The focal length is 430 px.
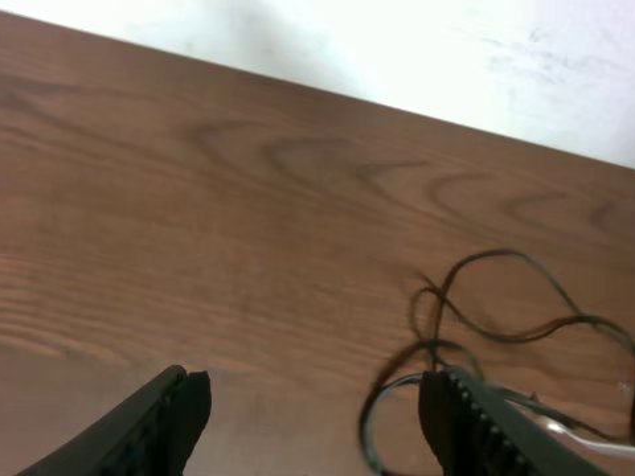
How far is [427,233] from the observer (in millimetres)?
516

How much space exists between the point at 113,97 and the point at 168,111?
0.202 ft

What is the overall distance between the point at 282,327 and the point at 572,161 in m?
0.47

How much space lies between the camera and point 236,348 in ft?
1.41

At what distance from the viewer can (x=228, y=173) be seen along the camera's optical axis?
481 millimetres

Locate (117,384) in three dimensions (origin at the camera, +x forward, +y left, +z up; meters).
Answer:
(0.398, 0.187, -0.137)

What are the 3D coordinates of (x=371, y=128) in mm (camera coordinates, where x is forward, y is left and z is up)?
(540, -67, 137)

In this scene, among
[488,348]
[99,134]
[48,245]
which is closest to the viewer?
[48,245]

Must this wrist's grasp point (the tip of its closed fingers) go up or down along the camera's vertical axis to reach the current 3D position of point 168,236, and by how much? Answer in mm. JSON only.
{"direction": "up", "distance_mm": 36}

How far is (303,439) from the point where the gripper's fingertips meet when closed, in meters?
0.36

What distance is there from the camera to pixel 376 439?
0.43 metres

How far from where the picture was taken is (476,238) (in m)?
0.53

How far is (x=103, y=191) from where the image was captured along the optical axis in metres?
0.45

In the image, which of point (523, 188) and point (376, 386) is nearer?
point (376, 386)

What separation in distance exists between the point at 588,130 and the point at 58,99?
2.091 ft

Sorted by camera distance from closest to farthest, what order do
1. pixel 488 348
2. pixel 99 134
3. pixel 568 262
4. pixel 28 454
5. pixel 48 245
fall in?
1. pixel 28 454
2. pixel 48 245
3. pixel 99 134
4. pixel 488 348
5. pixel 568 262

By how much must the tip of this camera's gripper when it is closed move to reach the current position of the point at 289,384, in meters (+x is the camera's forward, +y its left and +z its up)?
(0.337, 0.028, -0.113)

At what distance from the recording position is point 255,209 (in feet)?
1.56

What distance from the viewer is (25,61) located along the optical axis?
0.47m

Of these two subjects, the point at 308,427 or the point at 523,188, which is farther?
the point at 523,188

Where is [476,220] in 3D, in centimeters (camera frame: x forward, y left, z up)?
(53.6, -19.9, 2.2)

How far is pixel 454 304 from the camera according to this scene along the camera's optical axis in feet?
1.63

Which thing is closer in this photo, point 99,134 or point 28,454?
point 28,454

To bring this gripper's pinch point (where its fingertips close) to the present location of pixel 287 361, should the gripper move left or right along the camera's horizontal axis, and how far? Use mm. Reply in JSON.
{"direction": "left", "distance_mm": 29}

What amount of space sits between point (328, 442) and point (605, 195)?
0.50 metres

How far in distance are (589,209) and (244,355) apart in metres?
0.49

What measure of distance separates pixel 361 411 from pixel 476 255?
0.23m
